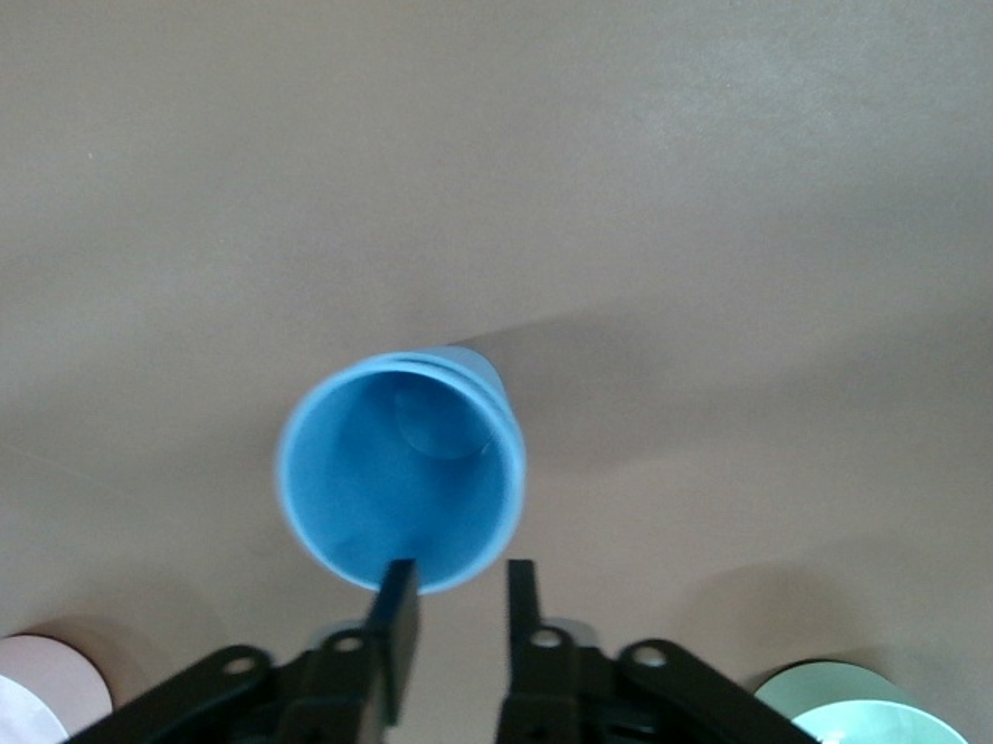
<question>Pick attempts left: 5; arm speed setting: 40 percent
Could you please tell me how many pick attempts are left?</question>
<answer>5 pick attempts</answer>
<question>Which side of the fingers is the pale green bowl at column 847, row 710 on, and how far over in cm? Roughly is fine. Use signs: + is right.</question>
<answer>19</answer>
<question>How much approach distance remains between the fingertips and the pale green bowl at column 847, row 710 in cm? Roughly is fine.</question>
<answer>13</answer>
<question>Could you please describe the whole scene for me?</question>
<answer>A blue cup stands on a plain greyish-beige surface just beyond the tips of a gripper, with its open end towards the camera. A pale pinkish-white round object is partly visible at the bottom left, and a pale green one is partly visible at the bottom right. Soft shadows fall across the surface.</answer>
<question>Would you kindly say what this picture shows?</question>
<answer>It shows a blue cup on a plain greyish-beige surface, with parts of a pale pink object and a pale green object near the bottom corners.</answer>
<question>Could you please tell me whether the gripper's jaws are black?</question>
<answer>Yes, the gripper's jaws are black.</answer>
